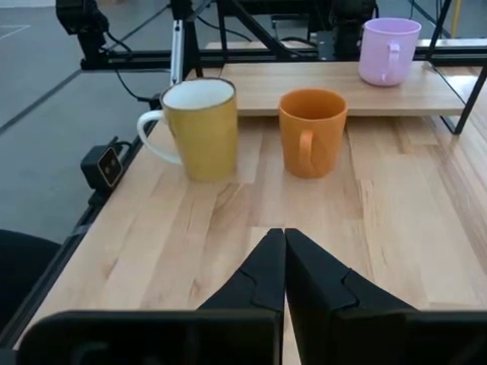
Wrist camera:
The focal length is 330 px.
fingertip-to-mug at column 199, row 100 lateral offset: left: 8.4 centimetres
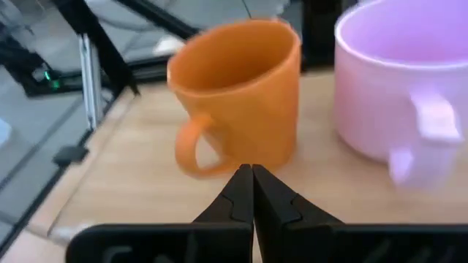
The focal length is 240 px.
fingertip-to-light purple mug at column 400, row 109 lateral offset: right: 8.4 centimetres
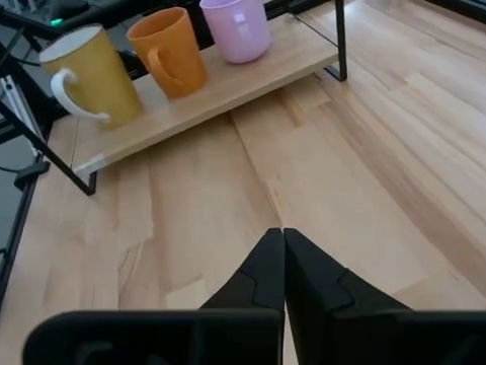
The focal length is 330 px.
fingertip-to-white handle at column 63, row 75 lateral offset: left: 24.4 centimetres
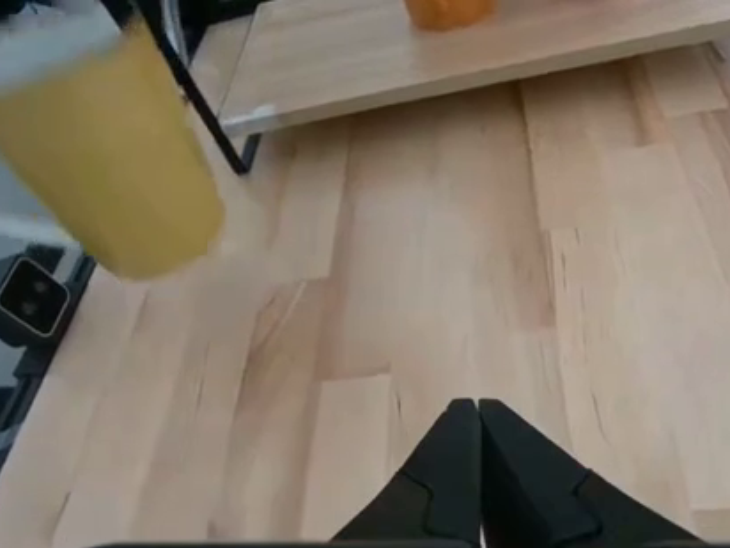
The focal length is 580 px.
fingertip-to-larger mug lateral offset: left: 16.4 centimetres
